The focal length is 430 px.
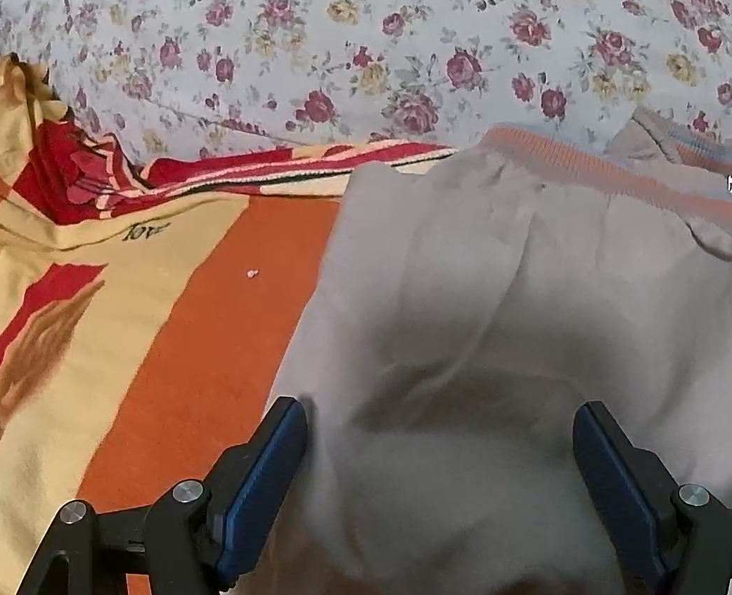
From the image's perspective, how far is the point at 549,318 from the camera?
0.132 metres

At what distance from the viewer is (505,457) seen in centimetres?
10.2

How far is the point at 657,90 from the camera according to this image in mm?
236

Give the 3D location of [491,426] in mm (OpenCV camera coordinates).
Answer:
(33, 35, 109)

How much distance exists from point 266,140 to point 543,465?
0.315m

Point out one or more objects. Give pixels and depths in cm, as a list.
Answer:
- beige garment (584, 318): 13.2 cm

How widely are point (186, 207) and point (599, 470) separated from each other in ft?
1.007

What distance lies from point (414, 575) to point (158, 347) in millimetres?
164

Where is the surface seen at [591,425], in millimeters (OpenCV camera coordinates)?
(54, 32, 92)

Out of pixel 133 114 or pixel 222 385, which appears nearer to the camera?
pixel 222 385

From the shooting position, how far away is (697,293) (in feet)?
0.417

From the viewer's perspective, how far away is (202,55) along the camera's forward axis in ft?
1.037

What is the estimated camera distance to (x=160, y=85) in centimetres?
33.2

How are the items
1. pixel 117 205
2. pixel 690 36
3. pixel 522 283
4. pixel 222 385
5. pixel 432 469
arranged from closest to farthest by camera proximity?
pixel 432 469 < pixel 522 283 < pixel 222 385 < pixel 690 36 < pixel 117 205

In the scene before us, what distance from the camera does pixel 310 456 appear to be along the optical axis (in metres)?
0.110

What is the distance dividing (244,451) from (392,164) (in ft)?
0.807

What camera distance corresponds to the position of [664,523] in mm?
56

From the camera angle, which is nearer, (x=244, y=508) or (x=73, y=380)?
(x=244, y=508)
